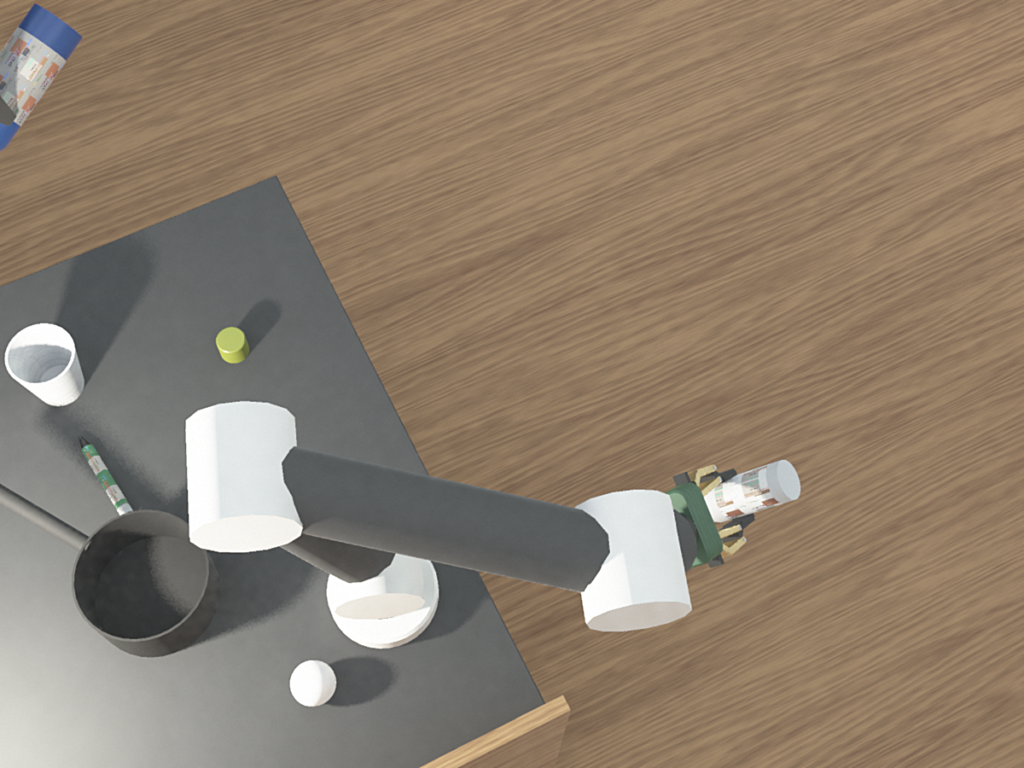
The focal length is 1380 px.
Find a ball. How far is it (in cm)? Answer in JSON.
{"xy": [313, 683], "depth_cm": 170.3}
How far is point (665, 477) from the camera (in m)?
2.64
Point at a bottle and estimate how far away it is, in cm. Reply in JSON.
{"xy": [753, 491], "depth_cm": 158.2}
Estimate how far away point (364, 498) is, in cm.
134.5
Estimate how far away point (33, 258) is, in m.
2.81
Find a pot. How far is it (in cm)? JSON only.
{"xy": [136, 578], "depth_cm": 180.8}
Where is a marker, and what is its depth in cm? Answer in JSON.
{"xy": [104, 477], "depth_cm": 185.1}
